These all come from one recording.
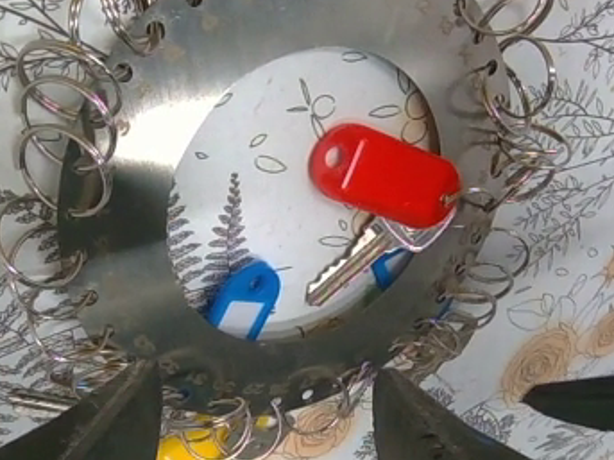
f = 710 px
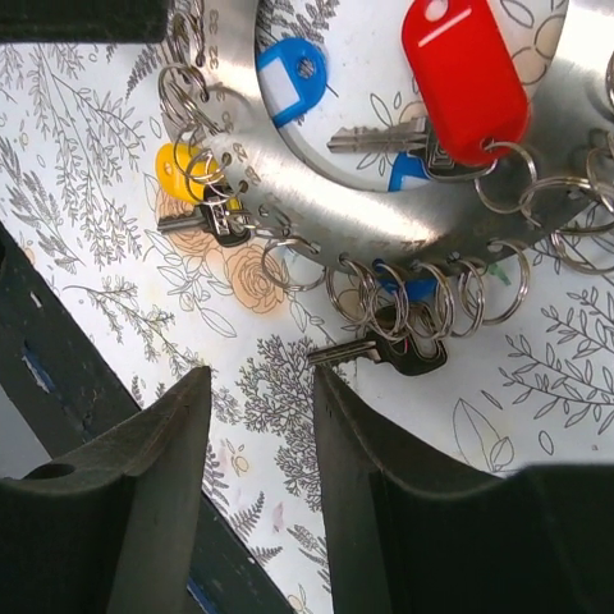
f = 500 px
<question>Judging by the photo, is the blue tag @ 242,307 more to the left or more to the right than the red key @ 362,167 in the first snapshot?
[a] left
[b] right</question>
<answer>[a] left</answer>
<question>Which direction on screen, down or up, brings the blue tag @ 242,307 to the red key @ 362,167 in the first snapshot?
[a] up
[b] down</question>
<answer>[a] up</answer>
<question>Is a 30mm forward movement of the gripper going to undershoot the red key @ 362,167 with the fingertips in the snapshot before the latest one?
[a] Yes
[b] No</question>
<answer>[a] Yes</answer>
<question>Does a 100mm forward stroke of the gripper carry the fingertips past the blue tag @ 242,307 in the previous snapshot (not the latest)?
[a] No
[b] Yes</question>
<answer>[b] Yes</answer>
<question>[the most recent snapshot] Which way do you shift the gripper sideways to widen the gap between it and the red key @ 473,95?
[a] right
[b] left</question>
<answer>[b] left</answer>
